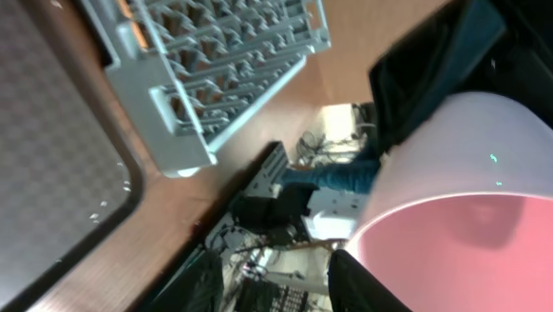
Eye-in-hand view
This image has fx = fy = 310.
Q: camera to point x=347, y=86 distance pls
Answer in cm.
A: 92
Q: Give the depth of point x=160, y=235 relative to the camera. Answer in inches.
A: 17
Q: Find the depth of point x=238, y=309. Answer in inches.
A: 70
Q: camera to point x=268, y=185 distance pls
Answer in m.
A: 0.63
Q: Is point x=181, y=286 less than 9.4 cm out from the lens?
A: yes
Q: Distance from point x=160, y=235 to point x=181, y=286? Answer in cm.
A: 39
